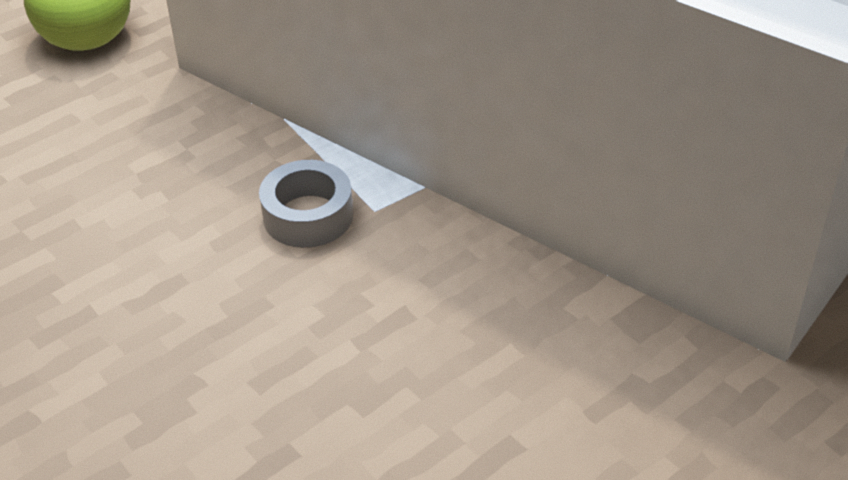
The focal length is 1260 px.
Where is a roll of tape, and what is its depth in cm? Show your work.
Location: (306, 221)
Edges: (262, 210), (351, 197)
Span in the image = sqrt((351 - 262)^2 + (210 - 197)^2) = 90 px
True span: about 4.6 cm
Depth = focal length * true span / span in the image = 1260 * 4.6 / 90 = 64.4 cm
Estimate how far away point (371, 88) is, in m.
0.664
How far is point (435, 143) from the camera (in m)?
0.658
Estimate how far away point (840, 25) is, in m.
0.782
